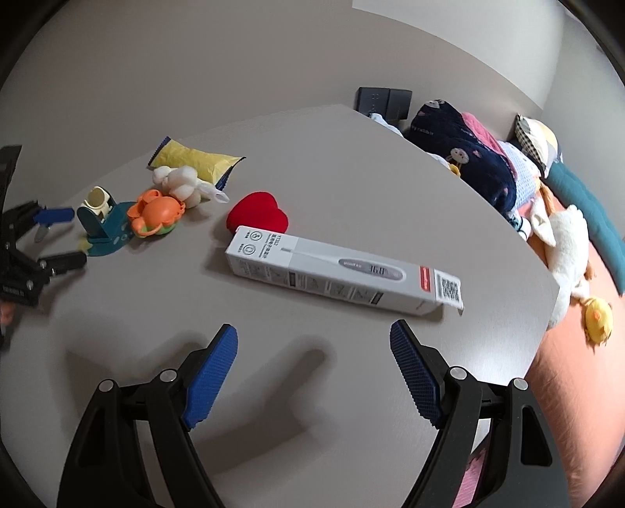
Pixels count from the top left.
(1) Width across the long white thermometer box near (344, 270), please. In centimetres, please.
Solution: 3.5 cm.
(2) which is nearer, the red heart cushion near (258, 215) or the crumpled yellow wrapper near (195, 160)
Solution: The red heart cushion.
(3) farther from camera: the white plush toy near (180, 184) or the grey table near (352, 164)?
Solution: The grey table.
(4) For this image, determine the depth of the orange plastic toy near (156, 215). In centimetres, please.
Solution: 16.7 cm.
